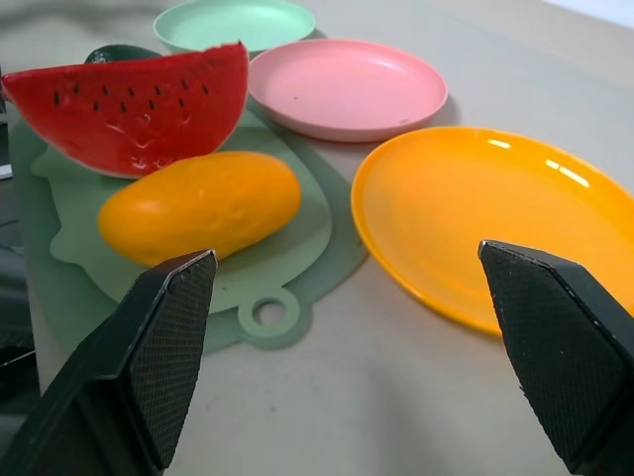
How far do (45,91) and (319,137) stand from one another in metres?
0.181

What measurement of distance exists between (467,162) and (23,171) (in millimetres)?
332

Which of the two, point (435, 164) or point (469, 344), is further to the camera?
point (435, 164)

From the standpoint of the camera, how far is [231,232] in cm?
20.1

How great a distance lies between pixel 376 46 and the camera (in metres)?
0.423

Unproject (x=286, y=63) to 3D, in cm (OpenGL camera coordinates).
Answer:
(-2.6, 18.2, -41.1)

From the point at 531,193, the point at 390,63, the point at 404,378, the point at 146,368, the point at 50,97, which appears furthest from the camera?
the point at 390,63

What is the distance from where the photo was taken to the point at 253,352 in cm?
19.3

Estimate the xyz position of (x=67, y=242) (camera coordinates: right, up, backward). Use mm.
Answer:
(-149, -3, -237)

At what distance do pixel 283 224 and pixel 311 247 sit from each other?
2.4cm

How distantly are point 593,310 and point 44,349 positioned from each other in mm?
227

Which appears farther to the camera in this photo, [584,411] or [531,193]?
[531,193]

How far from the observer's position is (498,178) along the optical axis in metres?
0.289

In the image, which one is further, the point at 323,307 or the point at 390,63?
the point at 390,63

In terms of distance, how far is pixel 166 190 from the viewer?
190 millimetres

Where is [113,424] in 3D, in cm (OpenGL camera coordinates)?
(-3.0, -2.8, -5.8)

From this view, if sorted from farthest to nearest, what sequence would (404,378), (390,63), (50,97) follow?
(390,63) > (50,97) > (404,378)

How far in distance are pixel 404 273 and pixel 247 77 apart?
178 mm

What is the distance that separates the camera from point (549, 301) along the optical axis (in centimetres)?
7.3

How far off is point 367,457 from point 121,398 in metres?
0.134

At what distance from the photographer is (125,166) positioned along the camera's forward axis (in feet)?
0.848

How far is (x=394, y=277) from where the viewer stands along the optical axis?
206 mm

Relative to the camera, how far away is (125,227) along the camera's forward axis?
0.611 ft
